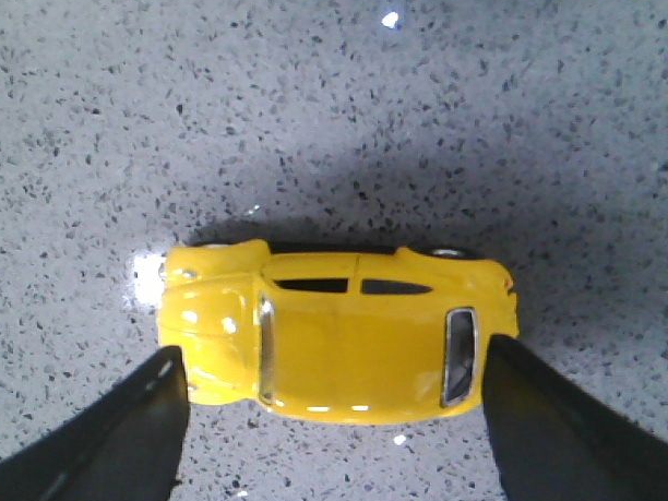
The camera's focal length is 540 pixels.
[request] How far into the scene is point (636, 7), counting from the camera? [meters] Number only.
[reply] 0.149
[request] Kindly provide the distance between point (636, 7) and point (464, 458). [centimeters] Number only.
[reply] 14.5
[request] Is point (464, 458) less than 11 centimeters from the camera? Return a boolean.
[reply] False
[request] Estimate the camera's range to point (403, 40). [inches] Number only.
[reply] 6.1
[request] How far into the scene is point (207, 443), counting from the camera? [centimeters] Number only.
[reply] 18.4
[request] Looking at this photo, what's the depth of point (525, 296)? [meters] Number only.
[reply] 0.167
